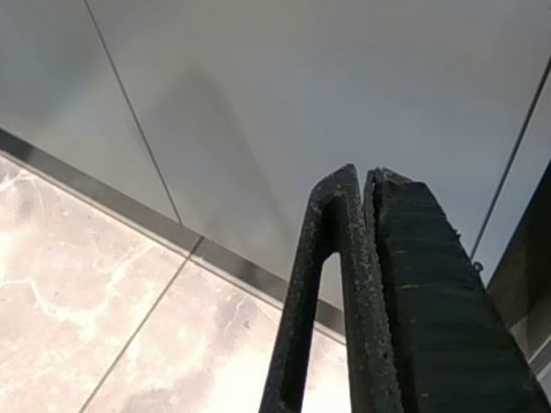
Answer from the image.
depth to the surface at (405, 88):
42.9 cm
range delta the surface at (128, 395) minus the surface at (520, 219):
39.7 cm
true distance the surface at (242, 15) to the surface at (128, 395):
56.3 cm
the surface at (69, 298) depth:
93.4 cm
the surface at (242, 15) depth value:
45.2 cm
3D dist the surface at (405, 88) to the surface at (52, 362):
63.7 cm
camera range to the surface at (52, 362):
90.0 cm
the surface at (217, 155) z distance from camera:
64.4 cm
